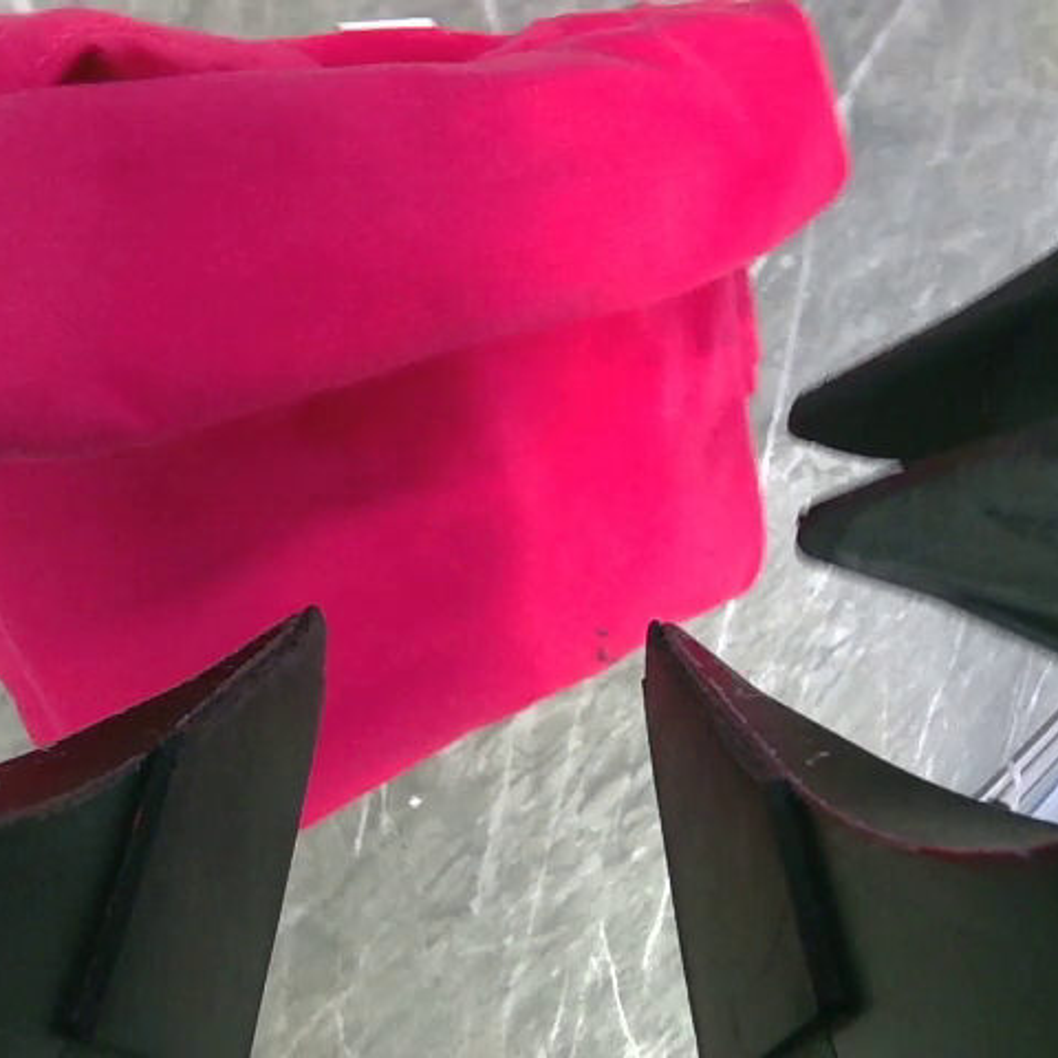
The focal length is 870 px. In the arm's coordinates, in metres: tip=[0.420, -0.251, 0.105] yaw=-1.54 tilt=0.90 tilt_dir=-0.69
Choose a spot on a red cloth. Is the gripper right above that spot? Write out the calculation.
Red cloth: pixel (360, 325)
Spot straight below the gripper: (329, 562)
Error right in the picture ≈ -0.011 m, after correcting for the viewing angle (in raw pixels, the point is right of the landing spot)
Error up in the picture ≈ 0.052 m
Picture right, in the arm's axes = (cos(yaw), sin(yaw)) = (cos(-1.54), sin(-1.54)) = (0.031, -1.000)
Picture up, in the arm's axes = (-sin(yaw), cos(yaw)) = (1.000, 0.031)
Move = error right × picture right + error up × picture up = -0.011 × (0.031, -1.000) + 0.052 × (1.000, 0.031) = (0.052, 0.013) m
Target = tip + move = (0.420, -0.251) + (0.052, 0.013) = (0.472, -0.238) m
Length of the move = √(0.052² + 0.013²) = 0.054 m
Lined up (within 0.02 m)? 0.054 ≥ 0.02, so no
